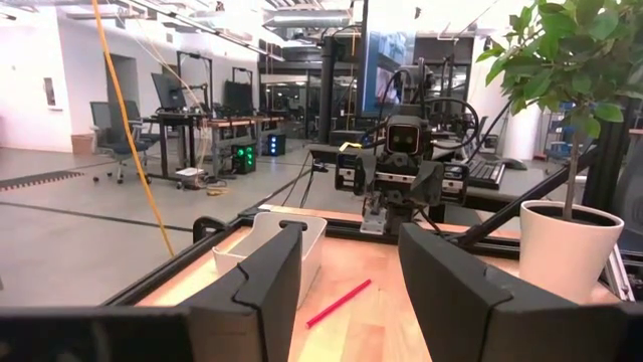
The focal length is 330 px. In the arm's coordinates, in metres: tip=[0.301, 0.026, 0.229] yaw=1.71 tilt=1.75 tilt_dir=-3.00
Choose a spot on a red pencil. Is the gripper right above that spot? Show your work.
Red pencil: pixel (339, 304)
Spot straight below the gripper: below the picture
Error right in the picture ≈ 0.022 m
Error up in the picture ≈ 0.340 m
Picture right, in the arm's axes = (cos(yaw), sin(yaw)) = (cos(1.71), sin(1.71)) = (-0.139, 0.990)
Picture up, in the arm's axes = (-sin(yaw), cos(yaw)) = (-0.990, -0.139)
Move = error right × picture right + error up × picture up = 0.022 × (-0.139, 0.990) + 0.340 × (-0.990, -0.139) = (-0.340, -0.025) m
New position = tip + move = (0.301, 0.026) + (-0.340, -0.025) = (-0.039, 0.001) m
Length of the move = √((-0.340)² + (-0.025)²) = 0.341 m
Lined up (within 0.02 m)? 0.341 ≥ 0.02, so no
